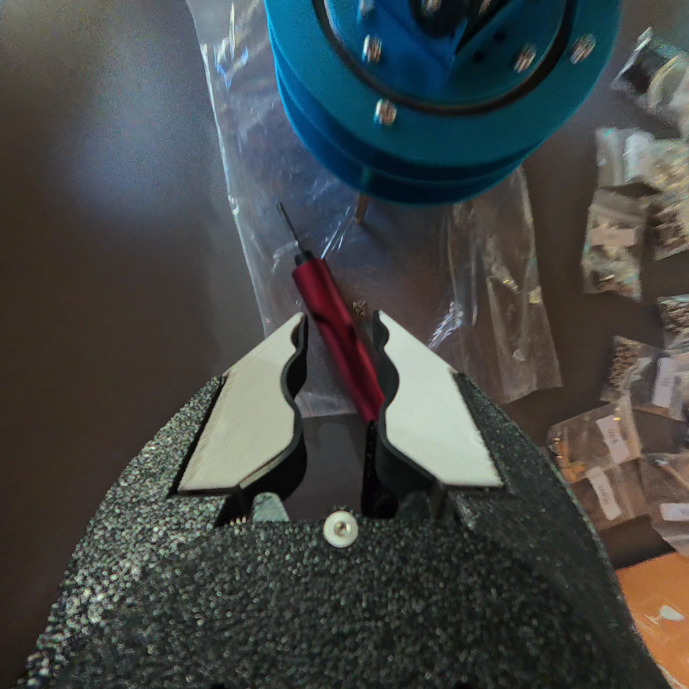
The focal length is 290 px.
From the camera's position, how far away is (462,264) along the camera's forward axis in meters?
0.172

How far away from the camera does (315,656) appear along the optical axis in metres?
0.038

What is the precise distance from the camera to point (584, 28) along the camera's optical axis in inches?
3.85

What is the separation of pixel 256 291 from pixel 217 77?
0.122m

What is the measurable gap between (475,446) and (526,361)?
0.429 ft

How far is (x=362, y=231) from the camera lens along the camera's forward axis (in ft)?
0.553

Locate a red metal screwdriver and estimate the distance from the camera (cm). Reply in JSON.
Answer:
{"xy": [339, 335], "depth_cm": 15.3}

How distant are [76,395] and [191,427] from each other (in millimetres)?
134

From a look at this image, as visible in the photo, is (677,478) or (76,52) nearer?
(76,52)

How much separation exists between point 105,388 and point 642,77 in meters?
0.368

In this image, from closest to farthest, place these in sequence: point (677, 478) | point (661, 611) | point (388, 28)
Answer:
1. point (388, 28)
2. point (661, 611)
3. point (677, 478)

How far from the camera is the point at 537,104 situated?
97 mm

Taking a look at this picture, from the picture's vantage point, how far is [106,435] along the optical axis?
0.158m

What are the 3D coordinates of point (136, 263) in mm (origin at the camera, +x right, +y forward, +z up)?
(-115, 160, 45)

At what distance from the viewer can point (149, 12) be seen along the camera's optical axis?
6.32 inches

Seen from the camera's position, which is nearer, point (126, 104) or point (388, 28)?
point (388, 28)

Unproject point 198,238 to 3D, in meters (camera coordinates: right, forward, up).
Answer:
(-0.082, 0.162, 0.059)

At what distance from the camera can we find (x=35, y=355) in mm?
156
